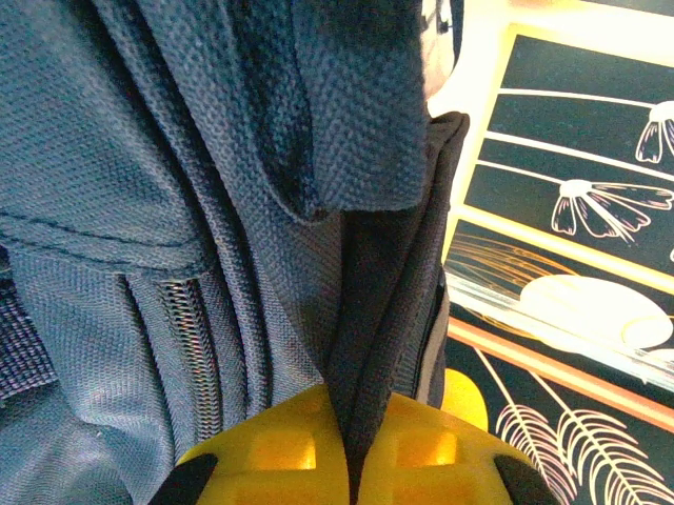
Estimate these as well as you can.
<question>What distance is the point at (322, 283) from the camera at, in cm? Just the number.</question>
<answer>8.7</answer>
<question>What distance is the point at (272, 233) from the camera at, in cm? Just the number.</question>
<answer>7.9</answer>
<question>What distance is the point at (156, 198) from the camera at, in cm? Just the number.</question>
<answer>8.1</answer>
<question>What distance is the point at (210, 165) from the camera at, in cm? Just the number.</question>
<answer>7.8</answer>
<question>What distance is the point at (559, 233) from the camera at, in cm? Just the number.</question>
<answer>64.4</answer>
